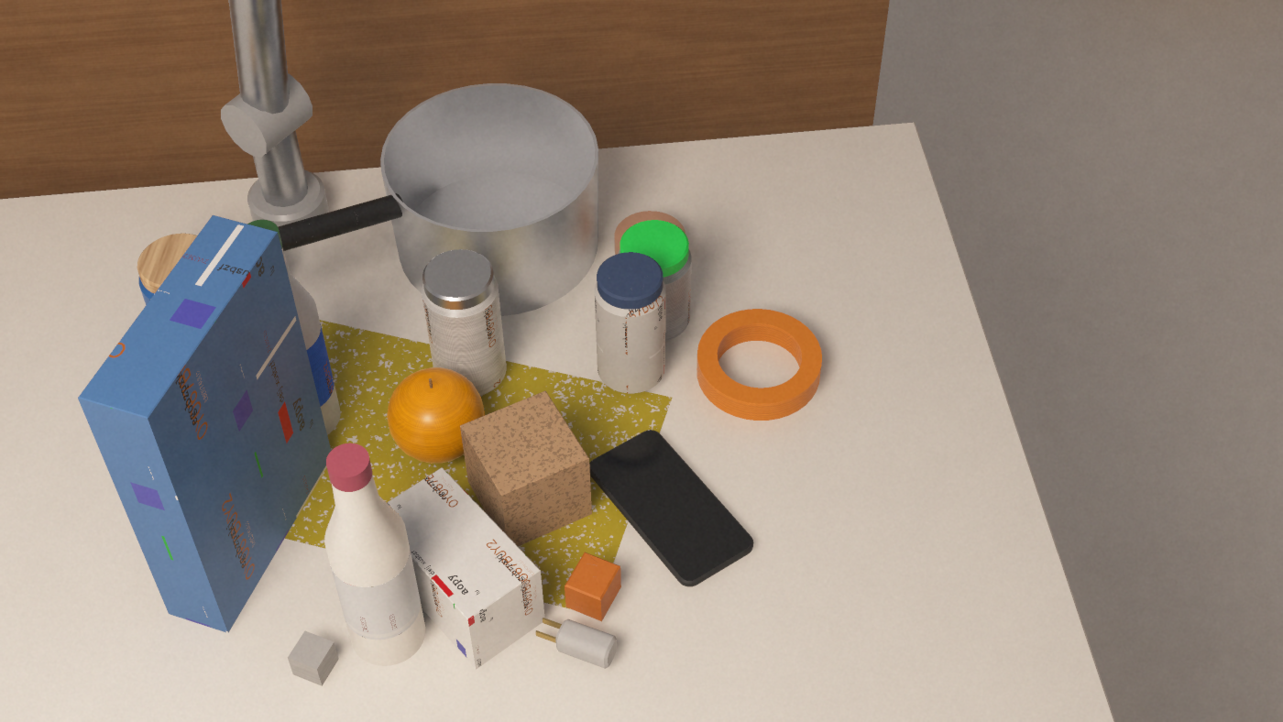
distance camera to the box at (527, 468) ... 1.34 m
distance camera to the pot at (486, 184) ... 1.66 m
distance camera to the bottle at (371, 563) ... 1.20 m
